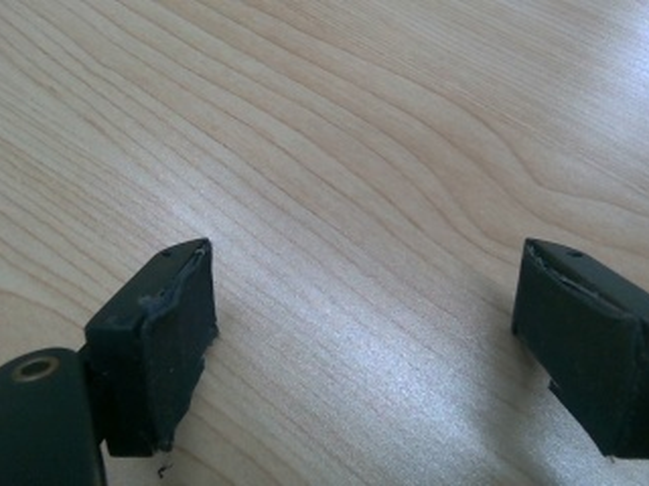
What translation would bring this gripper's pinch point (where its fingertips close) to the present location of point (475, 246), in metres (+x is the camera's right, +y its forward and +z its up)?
(0.030, 0.004, 0.006)

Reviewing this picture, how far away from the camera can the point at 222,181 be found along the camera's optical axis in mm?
127

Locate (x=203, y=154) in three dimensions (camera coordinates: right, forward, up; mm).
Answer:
(-36, 132, 26)

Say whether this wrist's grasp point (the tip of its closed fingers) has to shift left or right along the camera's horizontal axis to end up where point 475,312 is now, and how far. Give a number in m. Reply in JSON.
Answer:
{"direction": "right", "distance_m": 0.027}

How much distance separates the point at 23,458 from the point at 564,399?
0.263ft

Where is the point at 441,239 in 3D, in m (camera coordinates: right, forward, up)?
(0.031, 0.118, 0.001)

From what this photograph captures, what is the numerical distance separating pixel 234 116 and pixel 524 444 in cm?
11.9

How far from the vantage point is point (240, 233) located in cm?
11.9

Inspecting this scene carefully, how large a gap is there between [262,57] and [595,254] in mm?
121

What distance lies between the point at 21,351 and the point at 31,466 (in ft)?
0.227

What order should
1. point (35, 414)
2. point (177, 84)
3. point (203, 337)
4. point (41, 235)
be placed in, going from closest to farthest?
point (35, 414) < point (203, 337) < point (41, 235) < point (177, 84)

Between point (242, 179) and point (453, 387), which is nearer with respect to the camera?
point (453, 387)

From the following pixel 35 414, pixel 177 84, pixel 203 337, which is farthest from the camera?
pixel 177 84

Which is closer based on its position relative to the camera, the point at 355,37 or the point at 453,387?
the point at 453,387

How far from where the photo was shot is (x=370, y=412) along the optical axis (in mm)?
97

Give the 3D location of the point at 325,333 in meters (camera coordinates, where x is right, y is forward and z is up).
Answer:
(0.000, 0.105, -0.022)

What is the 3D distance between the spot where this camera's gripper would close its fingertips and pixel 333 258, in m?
0.008

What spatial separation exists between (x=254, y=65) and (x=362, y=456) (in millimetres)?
125

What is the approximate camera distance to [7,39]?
0.158 m

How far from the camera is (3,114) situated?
139mm

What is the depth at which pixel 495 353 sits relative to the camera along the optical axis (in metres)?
0.103

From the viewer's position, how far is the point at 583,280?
0.236 feet

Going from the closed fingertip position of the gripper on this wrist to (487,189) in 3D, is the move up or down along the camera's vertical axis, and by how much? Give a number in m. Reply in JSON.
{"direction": "up", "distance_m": 0.022}

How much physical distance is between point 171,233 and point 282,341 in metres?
0.043

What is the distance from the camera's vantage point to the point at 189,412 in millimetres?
97

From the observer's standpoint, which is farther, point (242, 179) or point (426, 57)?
point (426, 57)

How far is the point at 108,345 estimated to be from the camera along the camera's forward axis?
61mm
